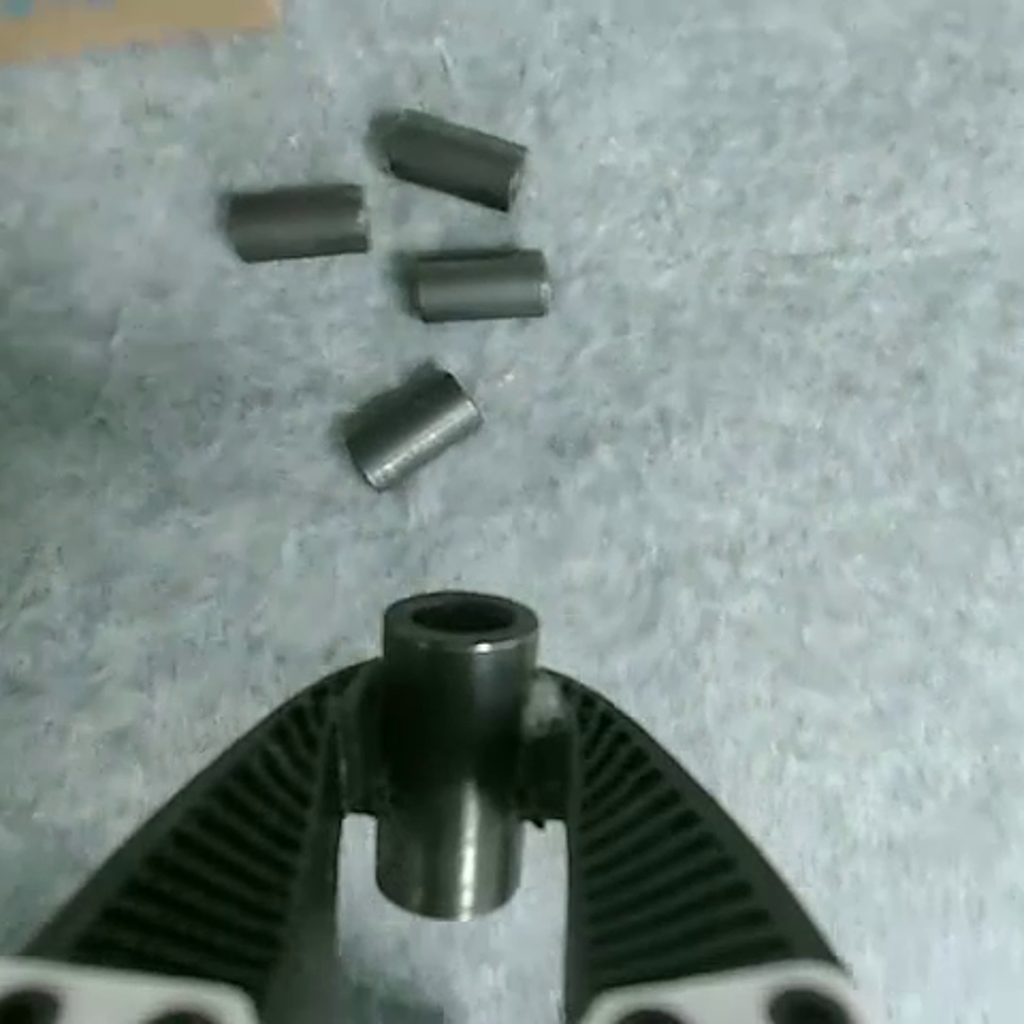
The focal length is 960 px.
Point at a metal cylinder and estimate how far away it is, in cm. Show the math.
Pixel: (461, 651)
Opposite edges: (436, 916), (461, 594)
Size in pixels = √((461 - 436)² + (916 - 594)²) = 323 px
Physical size ≈ 3.9 cm
Distance = focal length × physical size / size in pixels = 960 × 3.9 / 323 = 11.6 cm
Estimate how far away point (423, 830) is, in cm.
11.6
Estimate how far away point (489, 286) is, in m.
0.25
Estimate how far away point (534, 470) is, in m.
0.26
